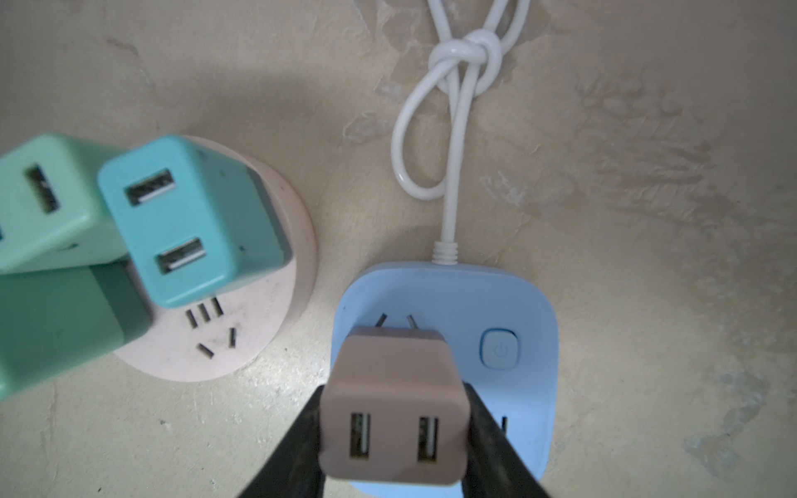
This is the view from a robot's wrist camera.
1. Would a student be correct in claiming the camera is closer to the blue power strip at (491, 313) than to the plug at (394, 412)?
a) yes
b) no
b) no
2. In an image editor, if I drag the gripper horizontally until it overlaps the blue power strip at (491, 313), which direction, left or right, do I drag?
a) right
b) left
a) right
